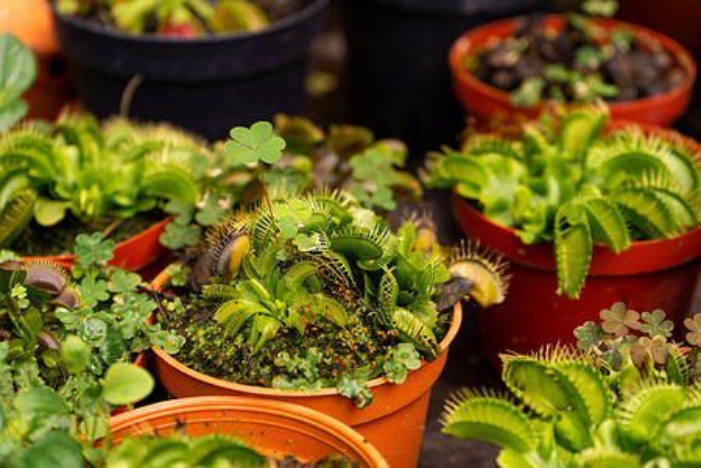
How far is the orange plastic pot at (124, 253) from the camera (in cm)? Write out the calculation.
Edges: (20, 259), (173, 216)
Physical span: about 5.6 cm
Span in the image = sqrt((173 - 20)^2 + (259 - 216)^2) = 159 px
Focal length: about 1730 px
Depth = focal length * physical span / span in the image = 1730 * 5.6 / 159 = 60.9 cm
